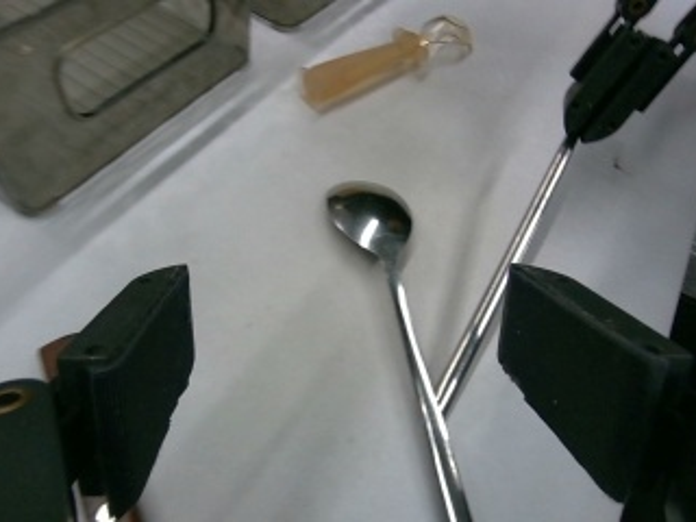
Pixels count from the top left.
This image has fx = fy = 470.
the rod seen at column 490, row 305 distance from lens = 8.0 in.
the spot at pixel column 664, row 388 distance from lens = 2.6 in.
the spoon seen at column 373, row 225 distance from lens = 8.1 in.
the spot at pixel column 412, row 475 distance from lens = 6.3 in.
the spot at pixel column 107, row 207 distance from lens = 7.7 in.
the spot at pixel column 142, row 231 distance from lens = 7.6 in.
